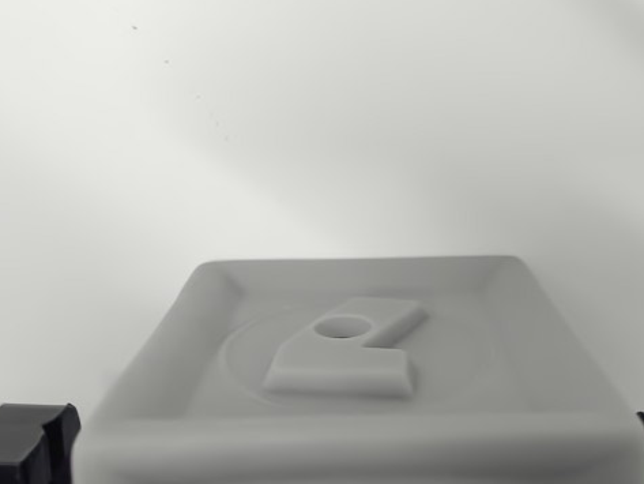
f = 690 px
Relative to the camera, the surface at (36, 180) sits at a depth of 11.5 cm.
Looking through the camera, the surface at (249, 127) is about 11.1 cm away.
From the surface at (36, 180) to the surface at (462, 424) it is 8.1 cm.
